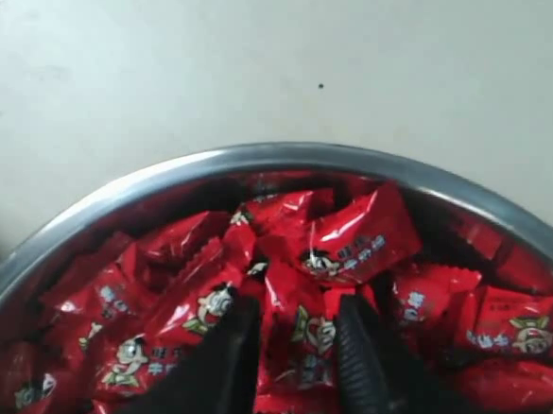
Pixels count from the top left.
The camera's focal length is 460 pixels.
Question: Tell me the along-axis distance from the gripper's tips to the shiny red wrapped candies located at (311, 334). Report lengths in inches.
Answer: 0.4 in

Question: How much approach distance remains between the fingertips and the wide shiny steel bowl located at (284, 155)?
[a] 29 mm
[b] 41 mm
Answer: a

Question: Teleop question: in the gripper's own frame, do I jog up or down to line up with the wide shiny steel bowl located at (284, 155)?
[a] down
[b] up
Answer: b

